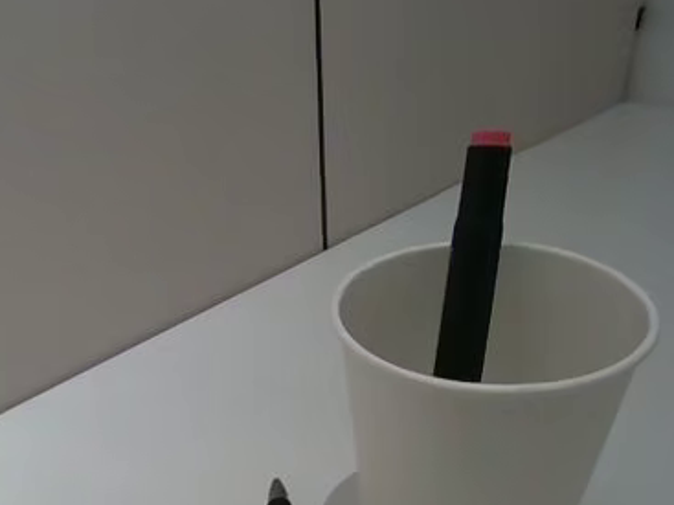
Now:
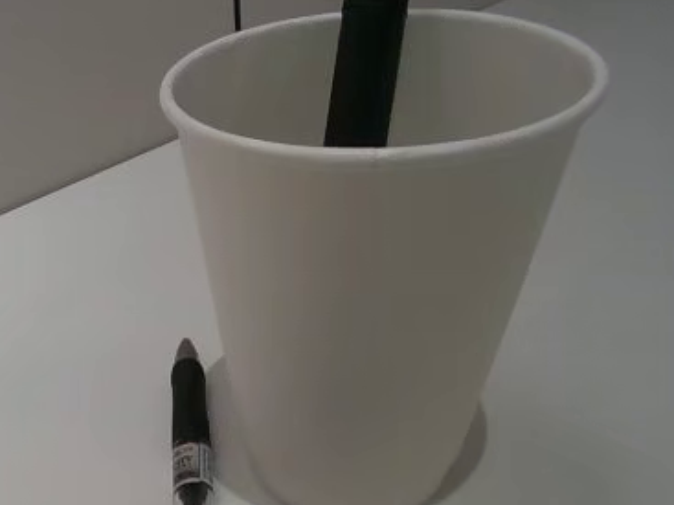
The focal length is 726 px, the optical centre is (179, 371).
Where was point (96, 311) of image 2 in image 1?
[225, 439]
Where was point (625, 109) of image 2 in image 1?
[665, 255]
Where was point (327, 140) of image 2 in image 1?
[442, 340]
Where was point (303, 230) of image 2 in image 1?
[447, 433]
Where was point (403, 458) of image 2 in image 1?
out of view
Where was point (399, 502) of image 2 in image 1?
out of view
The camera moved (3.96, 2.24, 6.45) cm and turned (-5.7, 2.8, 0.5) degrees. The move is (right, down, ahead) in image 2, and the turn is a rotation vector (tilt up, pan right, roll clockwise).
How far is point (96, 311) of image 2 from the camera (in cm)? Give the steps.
In image 1: (225, 439)
Lens distortion: small
With the camera's turn undone = (225, 439) rotated by (5.7, -2.8, -0.5) degrees = (190, 366)
Parallax in x = 190 - 96 = 94 px
Pixels from centre = 190 - 179 = 11 px
Depth = (focal length * move right - pixels from centre * move ahead) / parallax = (726 * 3.96 - 11 * 6.45) / 94 = (2874.96 - 70.95) / 94 = 2804.01 / 94 = 29.8 cm
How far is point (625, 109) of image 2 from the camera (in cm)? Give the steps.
In image 1: (665, 255)
Lens distortion: small
With the camera's turn undone = (665, 255) rotated by (5.7, -2.8, -0.5) degrees = (623, 180)
Parallax in y = 180 - 109 = 71 px
Pixels from centre = 180 - 371 = -191 px
Depth = (focal length * move down - pixels from centre * move ahead) / parallax = (726 * 2.24 - (-191) * 6.45) / 71 = (1626.24 - (-1231.95)) / 71 = 2858.19 / 71 = 40.3 cm
